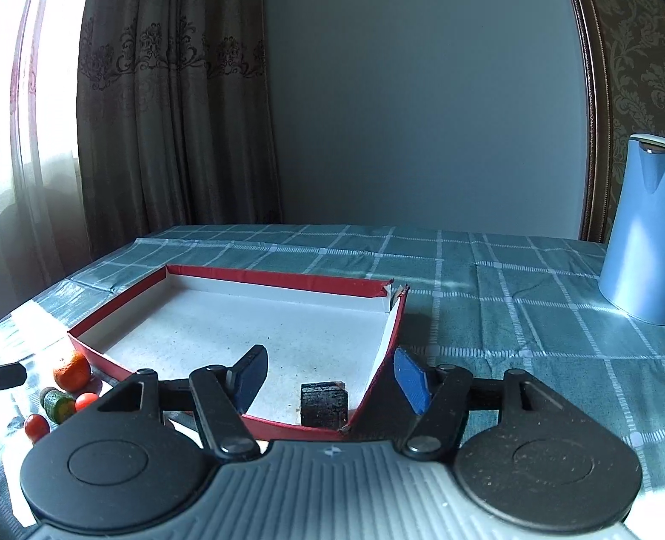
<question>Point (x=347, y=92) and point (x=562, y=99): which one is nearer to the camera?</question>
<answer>point (x=562, y=99)</answer>
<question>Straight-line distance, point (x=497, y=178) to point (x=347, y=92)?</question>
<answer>Approximately 637 millimetres.</answer>
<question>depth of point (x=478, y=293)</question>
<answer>Roughly 357 millimetres.</answer>
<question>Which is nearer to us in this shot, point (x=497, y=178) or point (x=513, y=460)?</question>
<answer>Closer: point (x=513, y=460)</answer>
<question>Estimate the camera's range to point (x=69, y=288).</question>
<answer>Looks like 437 millimetres.</answer>
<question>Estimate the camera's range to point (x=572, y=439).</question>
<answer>Maybe 46 millimetres.</answer>
